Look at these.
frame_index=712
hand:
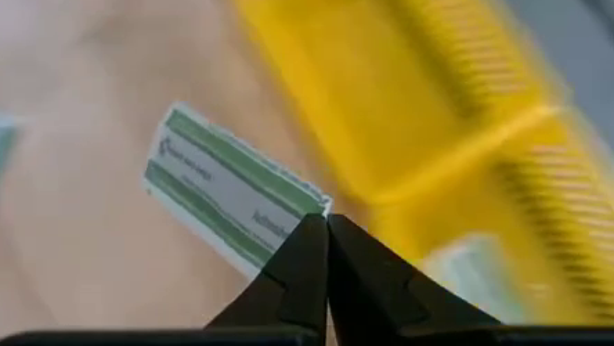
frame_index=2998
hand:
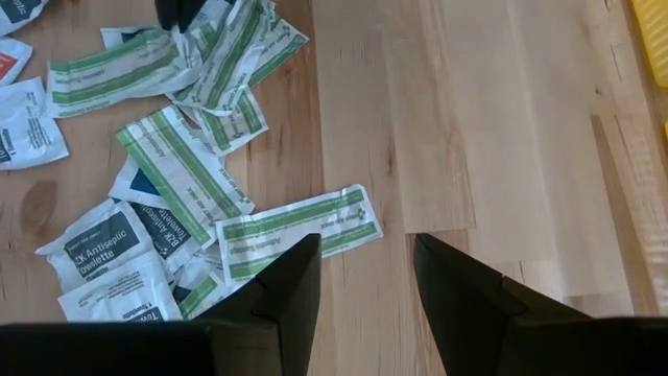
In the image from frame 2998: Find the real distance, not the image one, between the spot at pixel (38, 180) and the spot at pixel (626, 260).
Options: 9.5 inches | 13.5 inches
13.5 inches
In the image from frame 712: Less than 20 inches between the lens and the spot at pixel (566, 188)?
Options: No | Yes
Yes
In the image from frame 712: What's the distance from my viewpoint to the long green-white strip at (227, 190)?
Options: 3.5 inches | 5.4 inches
5.4 inches
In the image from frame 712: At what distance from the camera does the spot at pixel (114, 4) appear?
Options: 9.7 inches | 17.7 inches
9.7 inches
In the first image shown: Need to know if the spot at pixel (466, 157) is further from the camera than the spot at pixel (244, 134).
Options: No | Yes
No
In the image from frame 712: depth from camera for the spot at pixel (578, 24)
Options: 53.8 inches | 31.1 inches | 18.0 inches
53.8 inches
